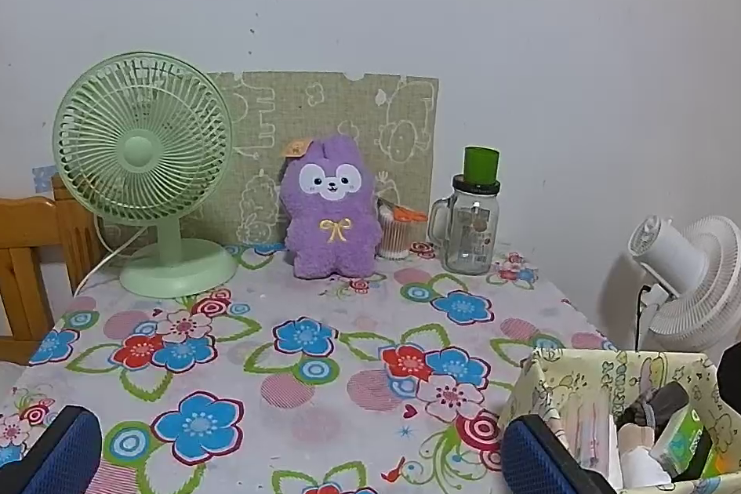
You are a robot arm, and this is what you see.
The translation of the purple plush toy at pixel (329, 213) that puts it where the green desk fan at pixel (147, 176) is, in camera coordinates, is 22.0 cm left, 2.8 cm up and 14.6 cm back.
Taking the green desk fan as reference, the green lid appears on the right side in the photo.
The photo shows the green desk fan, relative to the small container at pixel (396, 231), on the left.
